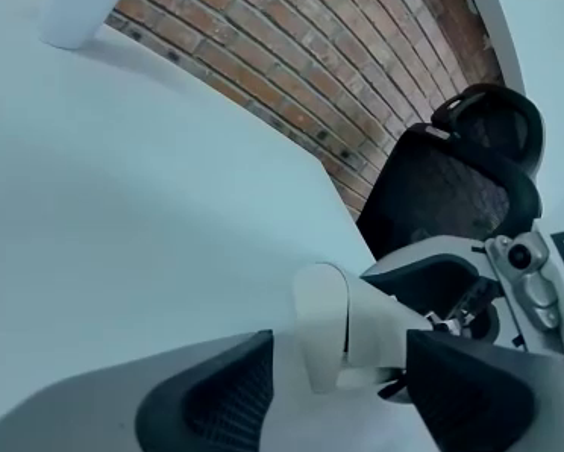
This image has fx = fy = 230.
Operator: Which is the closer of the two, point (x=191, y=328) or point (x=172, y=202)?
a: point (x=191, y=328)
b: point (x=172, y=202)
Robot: a
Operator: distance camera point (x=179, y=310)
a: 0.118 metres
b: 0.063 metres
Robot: a
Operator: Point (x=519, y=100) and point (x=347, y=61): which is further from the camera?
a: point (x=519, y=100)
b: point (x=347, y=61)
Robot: b
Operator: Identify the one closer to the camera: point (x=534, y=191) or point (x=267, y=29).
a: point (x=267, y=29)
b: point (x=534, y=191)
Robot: b
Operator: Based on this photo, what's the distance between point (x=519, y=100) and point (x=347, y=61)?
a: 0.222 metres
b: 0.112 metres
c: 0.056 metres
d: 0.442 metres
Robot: d
